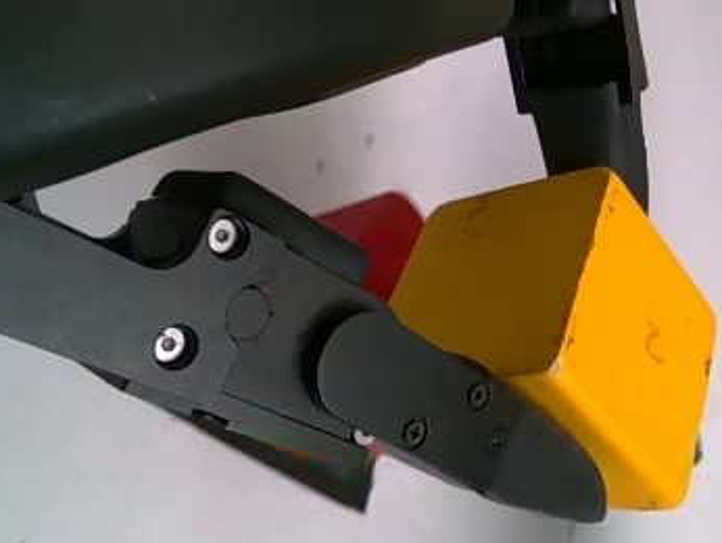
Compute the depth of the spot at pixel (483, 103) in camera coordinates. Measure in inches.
~11.3 in.
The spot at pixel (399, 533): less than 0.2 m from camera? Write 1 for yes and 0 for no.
0
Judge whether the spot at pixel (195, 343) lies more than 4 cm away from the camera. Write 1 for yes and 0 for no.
1
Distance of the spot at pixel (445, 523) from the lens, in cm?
~26.5 cm.
